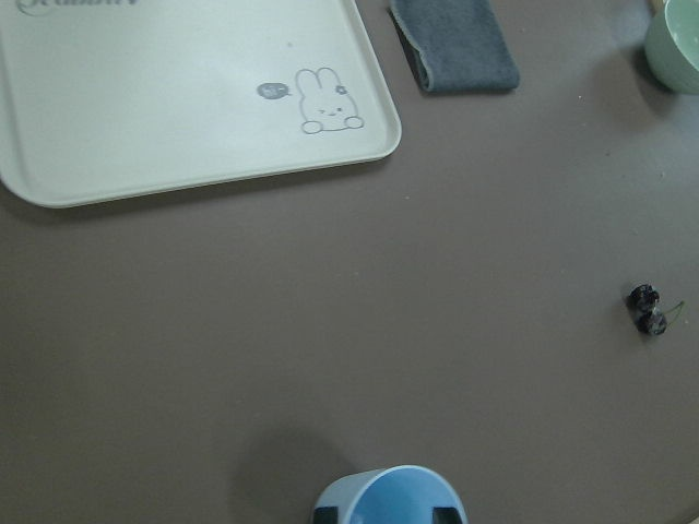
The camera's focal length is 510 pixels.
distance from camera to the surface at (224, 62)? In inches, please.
around 16.4 in
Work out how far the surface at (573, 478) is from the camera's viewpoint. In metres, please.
around 0.421 m
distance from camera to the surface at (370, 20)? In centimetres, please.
around 49.7 cm
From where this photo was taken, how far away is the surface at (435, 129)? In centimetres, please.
around 48.4 cm
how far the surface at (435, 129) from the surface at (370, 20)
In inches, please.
around 5.0 in
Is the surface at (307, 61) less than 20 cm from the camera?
no
